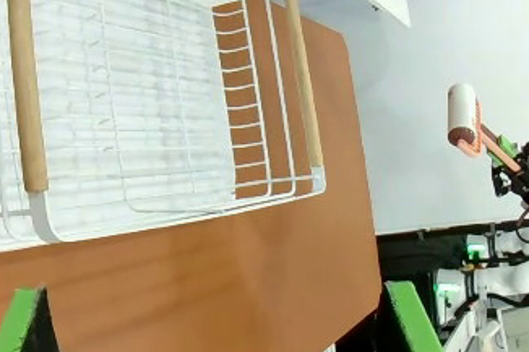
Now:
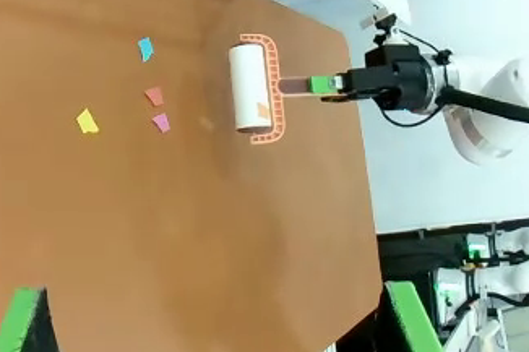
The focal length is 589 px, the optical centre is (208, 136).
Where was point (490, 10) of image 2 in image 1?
[490, 11]
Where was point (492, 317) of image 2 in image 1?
[492, 317]
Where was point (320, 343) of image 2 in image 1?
[319, 343]
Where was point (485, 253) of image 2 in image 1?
[485, 254]
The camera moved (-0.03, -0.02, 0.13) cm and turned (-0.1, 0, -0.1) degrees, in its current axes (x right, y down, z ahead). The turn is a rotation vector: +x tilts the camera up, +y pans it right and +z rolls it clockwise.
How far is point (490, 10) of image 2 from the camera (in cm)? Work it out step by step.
Match in image 1: (490, 11)
Lens distortion: too large to triangulate
Depth by eye ≈ 184.6 cm
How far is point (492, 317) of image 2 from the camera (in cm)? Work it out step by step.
Match in image 1: (492, 317)
Lens distortion: too large to triangulate
Depth by eye ≈ 233.0 cm
